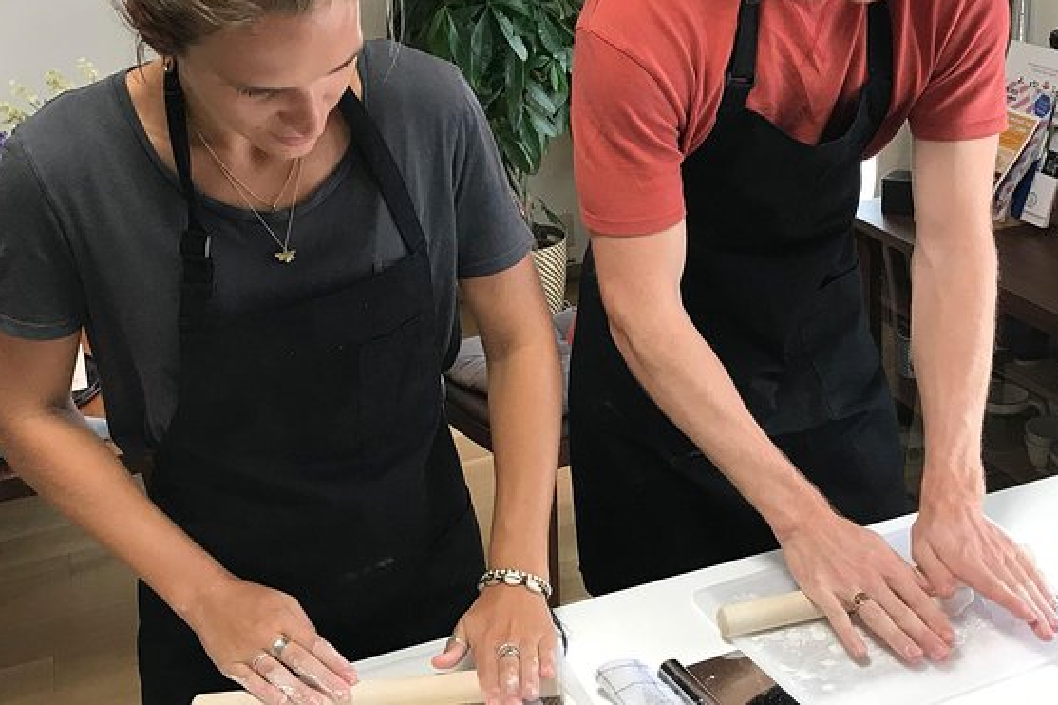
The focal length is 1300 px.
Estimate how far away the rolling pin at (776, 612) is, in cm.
116.1
